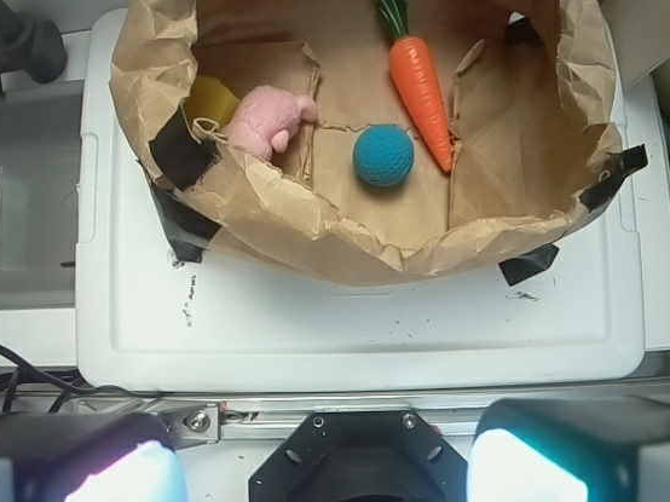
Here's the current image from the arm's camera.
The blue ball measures 0.041 metres across.
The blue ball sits 0.260 metres from the camera.
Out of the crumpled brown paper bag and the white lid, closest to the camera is the crumpled brown paper bag.
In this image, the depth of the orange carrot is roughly 0.268 metres.
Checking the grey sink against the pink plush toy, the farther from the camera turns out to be the grey sink.
